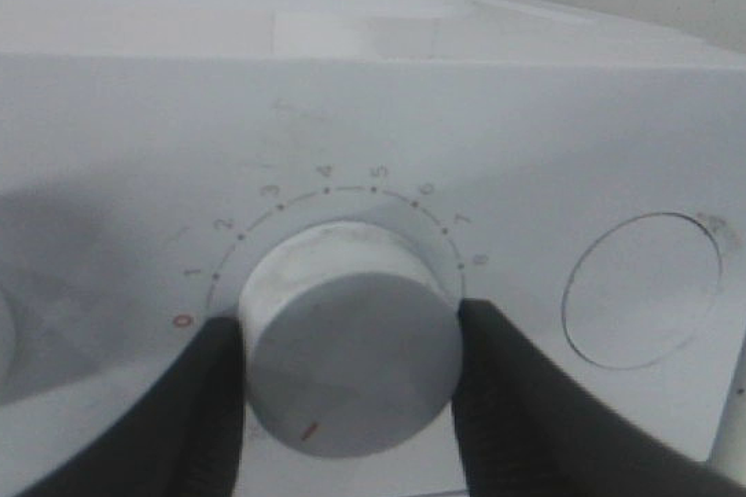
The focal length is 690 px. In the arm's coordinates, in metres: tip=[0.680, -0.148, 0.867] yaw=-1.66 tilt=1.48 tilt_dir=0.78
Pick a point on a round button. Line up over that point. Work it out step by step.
Round button: pixel (642, 289)
Spot straight below the gripper: (334, 360)
Offset right in the image: about -0.005 m (as if seen from straight overhead; perspective puts the point's pixel right of the landing spot)
Offset up in the image: about 0.015 m
Image right, in the arm's axes = (cos(yaw), sin(yaw)) = (cos(-1.66), sin(-1.66)) = (-0.089, -0.996)
Image up, in the arm's axes = (-sin(yaw), cos(yaw)) = (0.996, -0.089)
Move = offset right * image right + offset up * image up = -0.005 * (-0.089, -0.996) + 0.015 * (0.996, -0.089) = (0.015, 0.004) m
Target = tip + move = (0.680, -0.148) + (0.015, 0.004) = (0.695, -0.144) m
Length of the move = sqrt(0.015^2 + 0.004^2) = 0.016 m
Lined up before the move (within 0.02 m)? 0.016 < 0.02, so yes
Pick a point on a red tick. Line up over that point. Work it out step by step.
Red tick: pixel (313, 430)
Spot straight below the gripper: (334, 360)
Offset right in the image: about 0.004 m
Offset up in the image: about -0.012 m
Image right, in the arm's axes = (cos(yaw), sin(yaw)) = (cos(-1.66), sin(-1.66)) = (-0.089, -0.996)
Image up, in the arm's axes = (-sin(yaw), cos(yaw)) = (0.996, -0.089)
Move = offset right * image right + offset up * image up = 0.004 * (-0.089, -0.996) + (-0.012) * (0.996, -0.089) = (-0.012, -0.003) m
Target = tip + move = (0.680, -0.148) + (-0.012, -0.003) = (0.668, -0.151) m
Length of the move = sqrt((-0.012)^2 + (-0.003)^2) = 0.012 m
Lined up before the move (within 0.02 m)? 0.012 < 0.02, so yes
